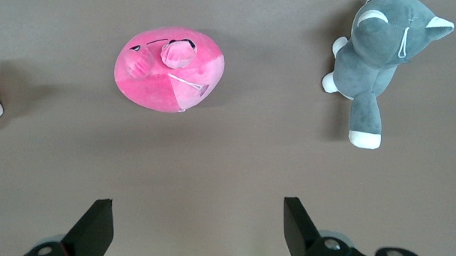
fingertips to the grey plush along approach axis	11 inches
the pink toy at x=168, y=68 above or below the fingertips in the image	above
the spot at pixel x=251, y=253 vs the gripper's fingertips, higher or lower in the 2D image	lower
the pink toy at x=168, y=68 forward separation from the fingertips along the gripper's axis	11 inches
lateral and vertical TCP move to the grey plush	11 inches right, 5 inches up
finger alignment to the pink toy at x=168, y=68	2 inches left, 3 inches up
